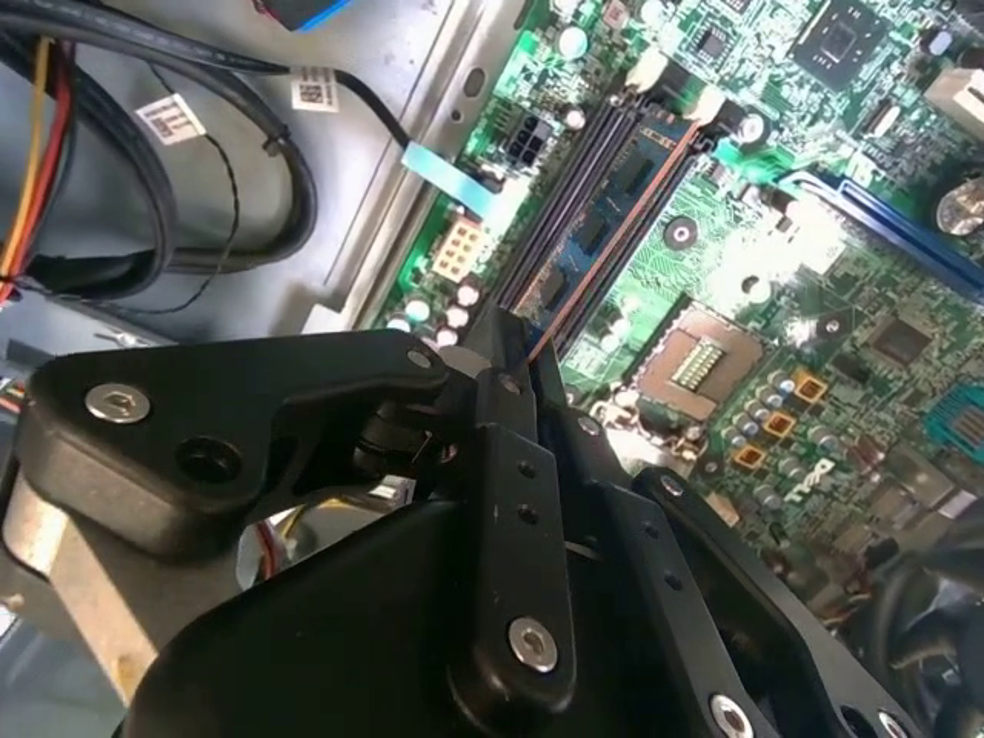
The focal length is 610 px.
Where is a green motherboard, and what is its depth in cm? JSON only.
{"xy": [763, 349], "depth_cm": 23.3}
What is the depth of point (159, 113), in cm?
19.0
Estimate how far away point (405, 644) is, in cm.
6.5
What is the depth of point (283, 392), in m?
0.084
